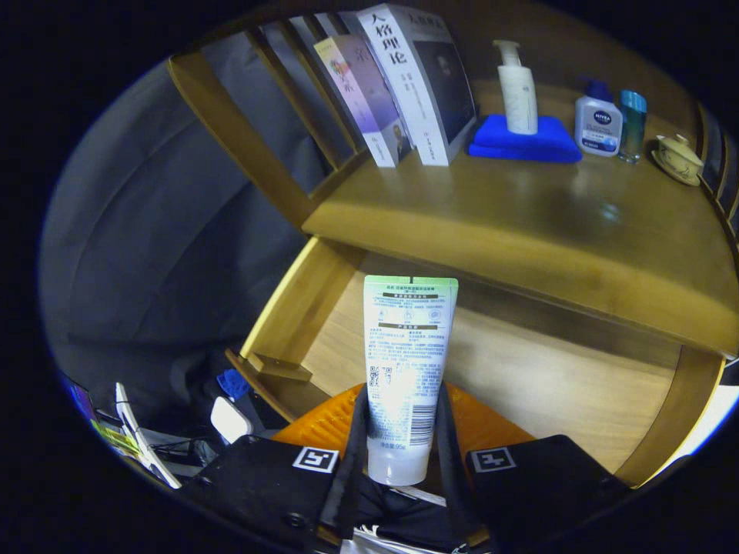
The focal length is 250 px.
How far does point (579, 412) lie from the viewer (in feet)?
0.519

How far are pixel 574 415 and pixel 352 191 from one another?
40.5 centimetres

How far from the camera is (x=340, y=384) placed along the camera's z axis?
0.303 metres

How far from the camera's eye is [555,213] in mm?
174

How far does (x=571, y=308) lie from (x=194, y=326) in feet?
3.401

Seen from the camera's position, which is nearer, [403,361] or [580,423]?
[403,361]

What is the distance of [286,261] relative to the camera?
3.034 feet

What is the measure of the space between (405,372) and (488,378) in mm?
185

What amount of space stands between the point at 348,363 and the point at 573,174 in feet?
1.260

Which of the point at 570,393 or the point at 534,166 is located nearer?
the point at 570,393

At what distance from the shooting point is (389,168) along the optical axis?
0.998 feet

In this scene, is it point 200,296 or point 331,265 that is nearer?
point 331,265

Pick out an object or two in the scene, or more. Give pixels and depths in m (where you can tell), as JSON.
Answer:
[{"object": "blue cloth", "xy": [526, 142], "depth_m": 0.210}, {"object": "lidded cup", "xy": [677, 158]}, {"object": "white tube", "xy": [406, 369], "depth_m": 0.107}, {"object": "open drawer", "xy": [526, 376], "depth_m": 0.212}, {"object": "pump bottle", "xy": [518, 88]}]

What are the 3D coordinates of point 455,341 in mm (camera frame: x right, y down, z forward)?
(98, 86, 272)

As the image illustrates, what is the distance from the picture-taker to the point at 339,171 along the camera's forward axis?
31.5 cm

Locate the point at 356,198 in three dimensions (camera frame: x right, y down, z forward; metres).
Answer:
(-0.019, -0.108, 0.292)

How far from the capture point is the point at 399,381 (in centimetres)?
10.8

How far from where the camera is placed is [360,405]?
10.8cm
